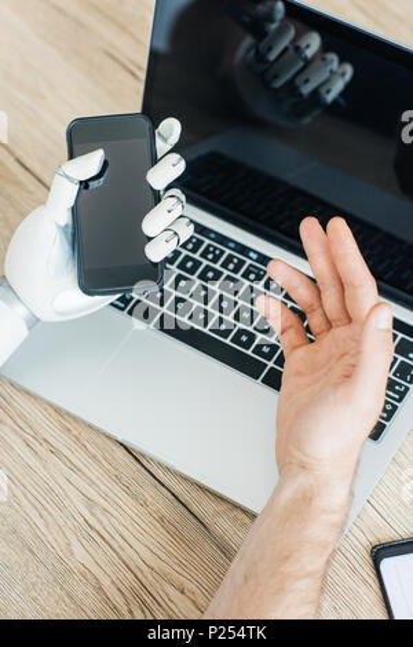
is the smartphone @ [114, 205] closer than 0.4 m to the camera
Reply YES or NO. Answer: NO
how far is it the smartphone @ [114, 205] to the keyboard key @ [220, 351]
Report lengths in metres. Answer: roughly 0.159 m
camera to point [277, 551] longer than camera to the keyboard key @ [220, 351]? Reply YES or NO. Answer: NO
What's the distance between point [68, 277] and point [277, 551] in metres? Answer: roughly 0.262 m
